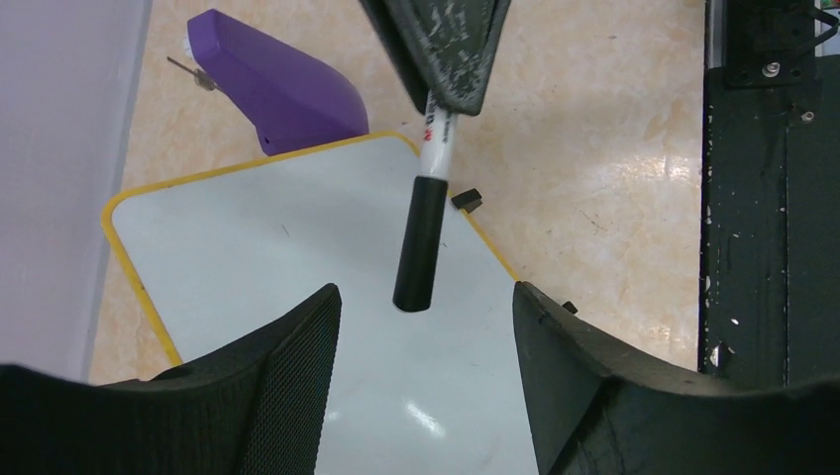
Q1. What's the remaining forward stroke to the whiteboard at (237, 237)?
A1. 120 millimeters

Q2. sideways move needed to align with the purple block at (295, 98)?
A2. 120 millimeters left

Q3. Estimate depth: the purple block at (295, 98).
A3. 388 millimeters

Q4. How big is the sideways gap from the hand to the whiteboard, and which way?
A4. 139 millimeters left

